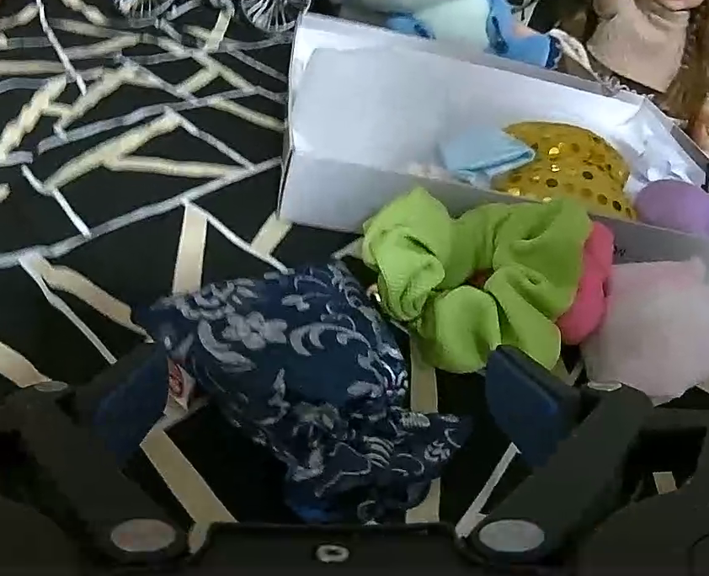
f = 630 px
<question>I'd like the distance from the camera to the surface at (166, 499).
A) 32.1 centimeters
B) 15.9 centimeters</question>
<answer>B</answer>
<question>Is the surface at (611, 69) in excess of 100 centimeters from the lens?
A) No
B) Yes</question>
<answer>A</answer>
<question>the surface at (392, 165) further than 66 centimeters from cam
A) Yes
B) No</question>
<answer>B</answer>
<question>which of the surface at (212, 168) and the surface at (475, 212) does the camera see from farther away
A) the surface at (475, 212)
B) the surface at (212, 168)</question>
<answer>B</answer>
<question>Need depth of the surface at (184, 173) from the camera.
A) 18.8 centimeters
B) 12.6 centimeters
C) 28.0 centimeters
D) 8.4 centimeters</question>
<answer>C</answer>
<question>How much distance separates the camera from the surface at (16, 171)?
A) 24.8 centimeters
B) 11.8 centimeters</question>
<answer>A</answer>
